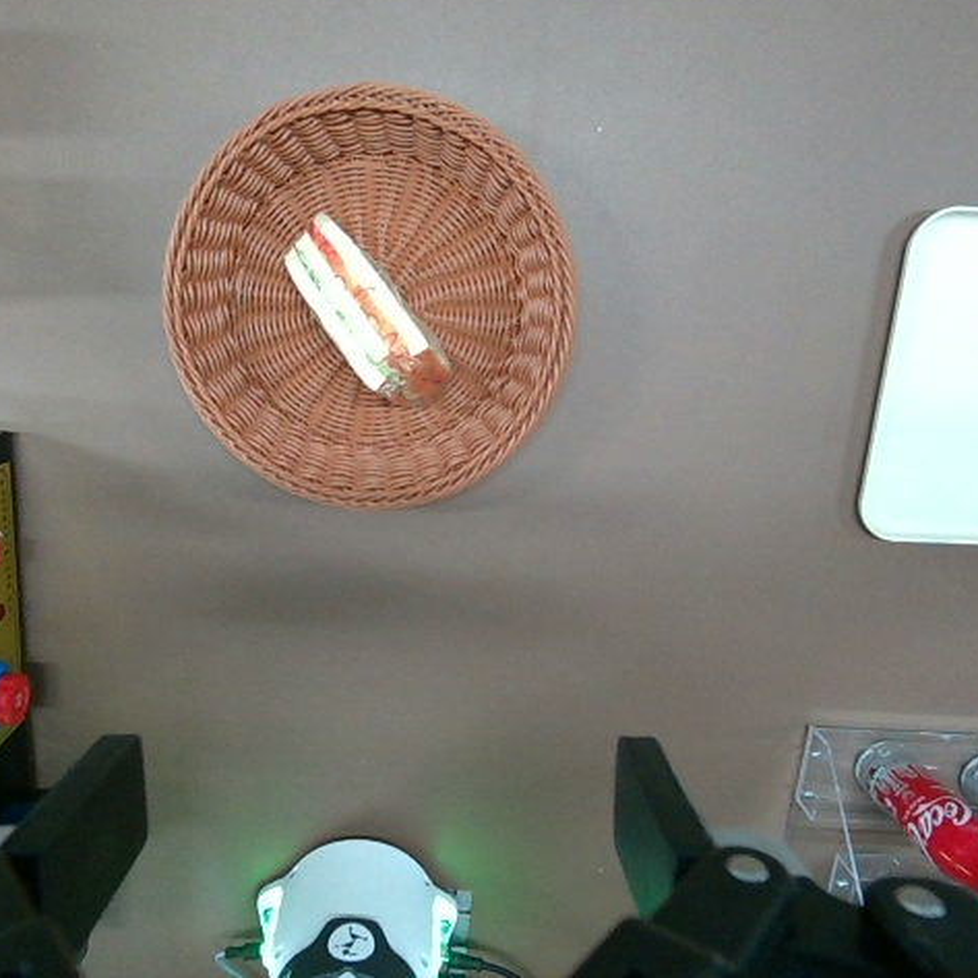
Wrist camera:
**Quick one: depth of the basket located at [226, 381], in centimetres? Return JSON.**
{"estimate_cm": 60.6}

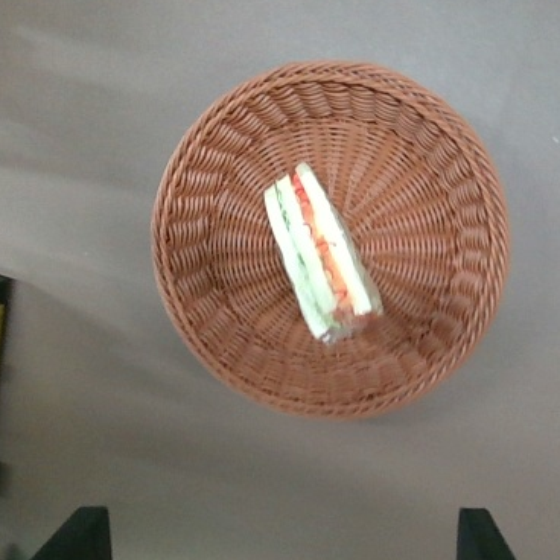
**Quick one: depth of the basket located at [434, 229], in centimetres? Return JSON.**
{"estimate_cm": 51.4}

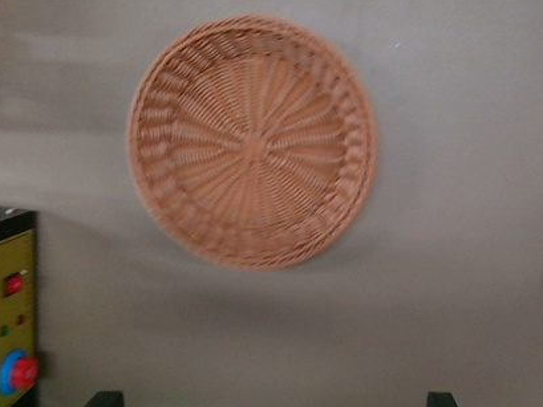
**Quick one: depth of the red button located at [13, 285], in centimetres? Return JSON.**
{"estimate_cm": 64.2}

